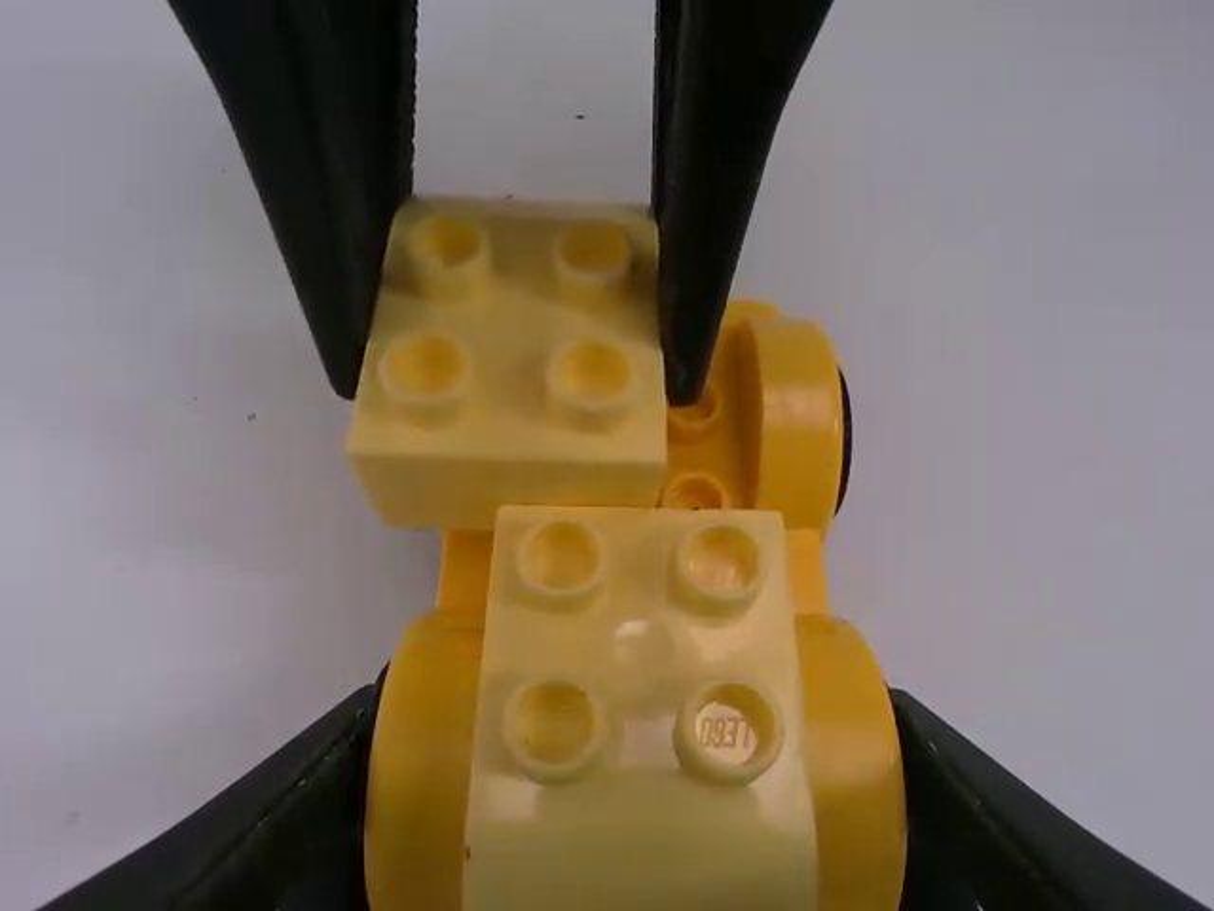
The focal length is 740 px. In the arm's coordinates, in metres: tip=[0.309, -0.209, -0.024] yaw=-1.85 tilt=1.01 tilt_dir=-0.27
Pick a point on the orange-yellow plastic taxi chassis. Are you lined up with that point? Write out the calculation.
Orange-yellow plastic taxi chassis: at (437, 760)
Where the gripper would land if lowered straight down: (627, 731)
Gap right in the picture: about -0.019 m
Gap up in the picture: about -0.006 m
Picture right, in the arm's axes = (cos(yaw), sin(yaw)) = (cos(-1.85), sin(-1.85)) = (-0.276, -0.961)
Picture up, in the arm's axes = (-sin(yaw), cos(yaw)) = (0.961, -0.276)
Move = gap right * picture right + gap up * picture up = -0.019 * (-0.276, -0.961) + (-0.006) * (0.961, -0.276) = (-0.001, 0.020) m
New position = tip + move = (0.309, -0.209) + (-0.001, 0.020) = (0.308, -0.189) m
Length of the move = sqrt((-0.001)^2 + 0.020^2) = 0.02002 m
Lined up (within 0.02 m)? 0.02002 >= 0.02, so no
